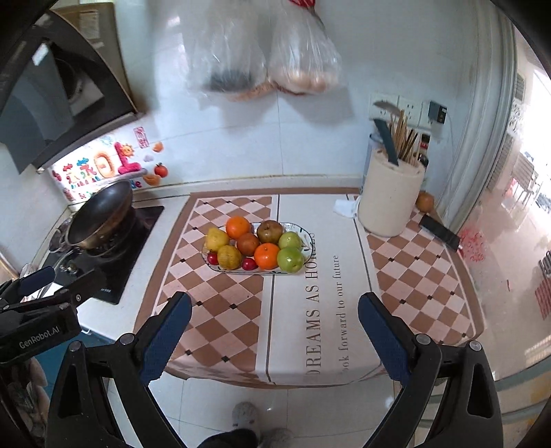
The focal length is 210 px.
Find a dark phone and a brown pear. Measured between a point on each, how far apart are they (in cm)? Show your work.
Dark phone: at (440, 233), depth ≈ 51.9 cm
Brown pear: at (269, 232), depth ≈ 50.4 cm
Gap in the image plane ≈ 53.2 cm
Depth gap = 51.9 - 50.4 = 1.5 cm
Total distance = sqrt(gap in the image plane^2 + depth gap^2) = sqrt(53.2^2 + 1.5^2) = 53.2 cm
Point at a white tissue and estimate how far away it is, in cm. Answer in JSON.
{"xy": [344, 209], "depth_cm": 61.7}
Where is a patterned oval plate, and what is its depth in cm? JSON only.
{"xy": [307, 238], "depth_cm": 53.1}
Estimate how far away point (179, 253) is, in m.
0.561
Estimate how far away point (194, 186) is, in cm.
73.1
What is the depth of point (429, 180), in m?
0.632
